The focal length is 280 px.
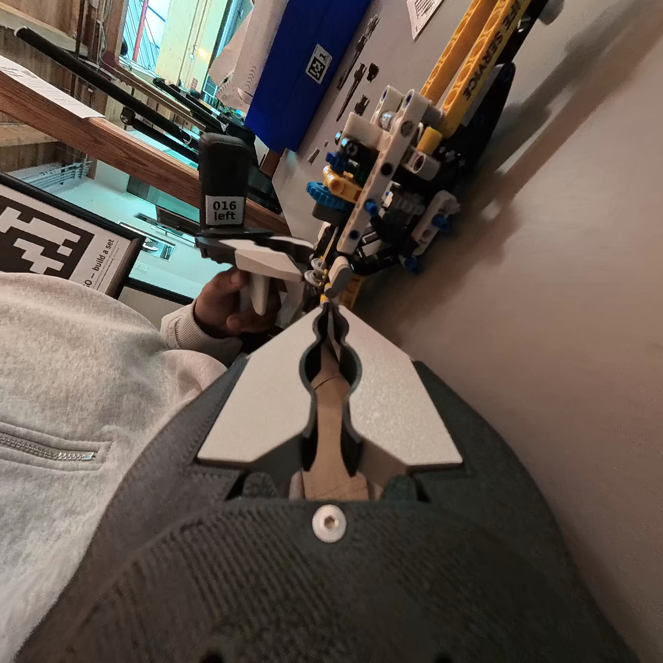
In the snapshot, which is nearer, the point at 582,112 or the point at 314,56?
the point at 582,112

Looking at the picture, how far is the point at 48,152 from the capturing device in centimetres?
432.5

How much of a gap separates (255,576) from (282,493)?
40 mm

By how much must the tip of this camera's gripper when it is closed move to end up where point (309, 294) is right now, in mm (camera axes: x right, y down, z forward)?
(-14, -10, 31)

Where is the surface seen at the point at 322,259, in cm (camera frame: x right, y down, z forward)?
(-0.5, -4.3, 16.7)

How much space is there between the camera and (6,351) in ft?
0.70

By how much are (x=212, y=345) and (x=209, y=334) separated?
0.02 metres

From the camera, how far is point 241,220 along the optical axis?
30.9cm

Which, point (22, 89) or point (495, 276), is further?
point (22, 89)

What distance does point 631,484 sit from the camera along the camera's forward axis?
0.06m

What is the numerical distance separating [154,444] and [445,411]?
2.95 inches

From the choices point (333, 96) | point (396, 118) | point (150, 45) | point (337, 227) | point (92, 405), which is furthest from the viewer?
point (150, 45)

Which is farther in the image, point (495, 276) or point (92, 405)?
point (92, 405)

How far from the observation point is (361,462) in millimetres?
73

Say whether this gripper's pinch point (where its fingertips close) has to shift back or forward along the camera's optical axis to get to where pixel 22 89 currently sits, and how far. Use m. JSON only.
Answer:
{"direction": "forward", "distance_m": 1.123}

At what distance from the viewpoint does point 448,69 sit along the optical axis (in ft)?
0.40

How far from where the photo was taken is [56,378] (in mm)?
218

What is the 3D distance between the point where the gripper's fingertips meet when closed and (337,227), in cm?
4.3

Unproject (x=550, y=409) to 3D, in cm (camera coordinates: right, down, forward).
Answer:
(6.4, 2.3, 8.2)

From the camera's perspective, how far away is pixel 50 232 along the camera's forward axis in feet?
1.88

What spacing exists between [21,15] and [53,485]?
211.59 inches

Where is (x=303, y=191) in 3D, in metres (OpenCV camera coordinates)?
(-0.041, -0.206, 0.409)

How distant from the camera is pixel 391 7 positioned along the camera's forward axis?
33.0cm

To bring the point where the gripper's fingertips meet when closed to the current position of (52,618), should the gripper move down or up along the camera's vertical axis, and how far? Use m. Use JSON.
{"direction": "down", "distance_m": 0.058}

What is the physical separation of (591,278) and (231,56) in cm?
65.9

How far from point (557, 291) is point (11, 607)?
0.27m

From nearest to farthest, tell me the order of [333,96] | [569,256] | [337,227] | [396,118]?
[569,256], [396,118], [337,227], [333,96]
